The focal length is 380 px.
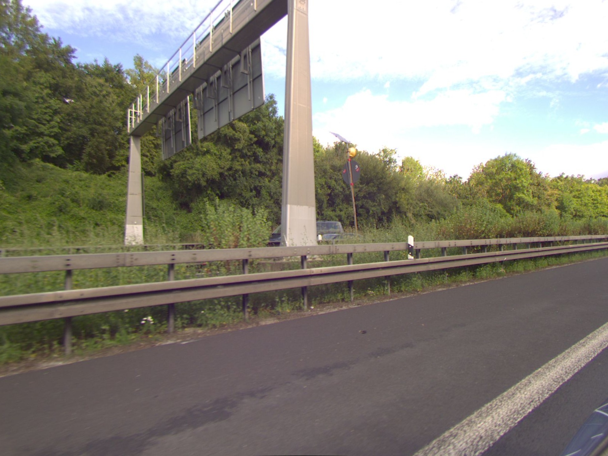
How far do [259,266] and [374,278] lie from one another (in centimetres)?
290

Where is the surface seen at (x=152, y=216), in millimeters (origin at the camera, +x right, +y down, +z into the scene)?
(-10420, -792, 25920)

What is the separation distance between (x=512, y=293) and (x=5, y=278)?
9.55 meters

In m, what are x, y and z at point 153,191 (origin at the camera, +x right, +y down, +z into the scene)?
(-12.97, -3.05, 32.46)

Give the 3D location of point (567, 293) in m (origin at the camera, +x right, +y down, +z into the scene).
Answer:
(5.93, 1.41, 8.49)

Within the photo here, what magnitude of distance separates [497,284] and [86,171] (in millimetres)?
35332

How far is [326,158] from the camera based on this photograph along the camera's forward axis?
39294 mm

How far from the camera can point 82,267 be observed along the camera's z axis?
15.7ft

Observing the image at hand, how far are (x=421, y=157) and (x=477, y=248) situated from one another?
2633 inches

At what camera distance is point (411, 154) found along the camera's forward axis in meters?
79.8

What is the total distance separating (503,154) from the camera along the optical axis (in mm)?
61978

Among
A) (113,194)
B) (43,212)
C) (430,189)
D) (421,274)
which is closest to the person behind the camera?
(421,274)

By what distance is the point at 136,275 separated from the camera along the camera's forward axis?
7.06 meters

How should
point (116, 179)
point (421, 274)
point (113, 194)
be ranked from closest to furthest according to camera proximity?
point (421, 274) → point (113, 194) → point (116, 179)

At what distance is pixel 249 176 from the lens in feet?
95.9

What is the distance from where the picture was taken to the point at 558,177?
73.5m

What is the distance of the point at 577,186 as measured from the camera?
249 feet

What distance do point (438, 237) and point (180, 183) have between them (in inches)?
928

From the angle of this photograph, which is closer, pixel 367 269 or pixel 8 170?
pixel 367 269

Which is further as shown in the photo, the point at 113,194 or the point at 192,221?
the point at 113,194

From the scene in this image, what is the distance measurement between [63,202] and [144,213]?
475cm

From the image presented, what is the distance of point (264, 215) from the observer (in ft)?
27.0

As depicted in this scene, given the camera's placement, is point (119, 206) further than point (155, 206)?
No
